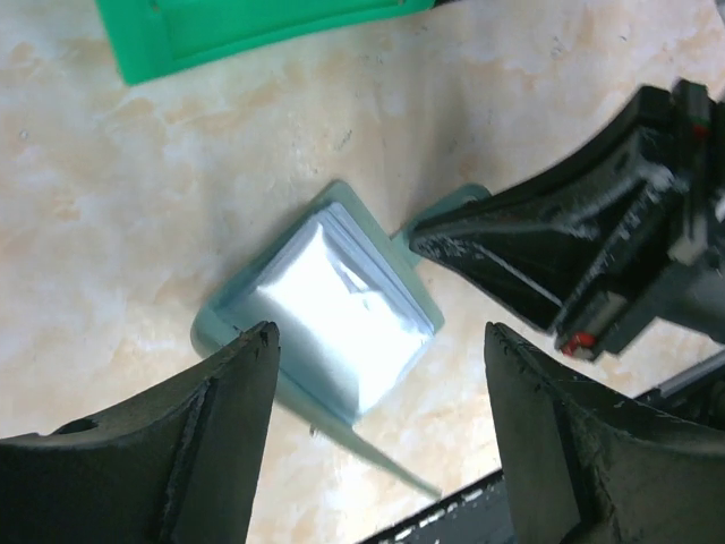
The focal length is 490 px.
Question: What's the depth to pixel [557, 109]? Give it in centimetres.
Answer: About 28 cm

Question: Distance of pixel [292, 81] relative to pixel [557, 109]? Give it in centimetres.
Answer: About 16 cm

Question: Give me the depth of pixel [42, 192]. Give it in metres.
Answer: About 0.18 m

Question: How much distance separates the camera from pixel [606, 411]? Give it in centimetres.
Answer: About 8 cm

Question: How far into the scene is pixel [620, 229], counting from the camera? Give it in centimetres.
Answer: About 16 cm

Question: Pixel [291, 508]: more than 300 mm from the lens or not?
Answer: No

